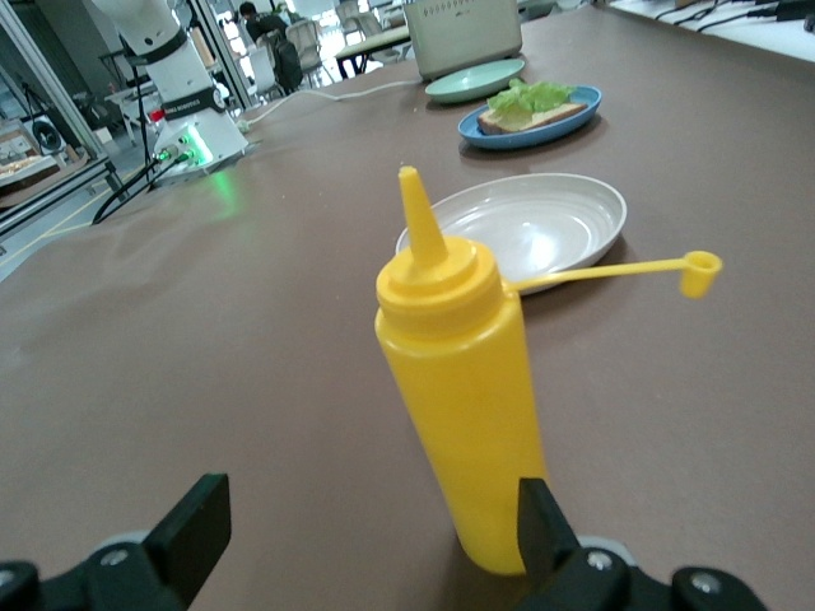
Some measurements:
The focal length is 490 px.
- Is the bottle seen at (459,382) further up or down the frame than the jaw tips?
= up
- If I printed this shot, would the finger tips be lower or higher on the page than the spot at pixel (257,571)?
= higher
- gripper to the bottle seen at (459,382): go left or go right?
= right
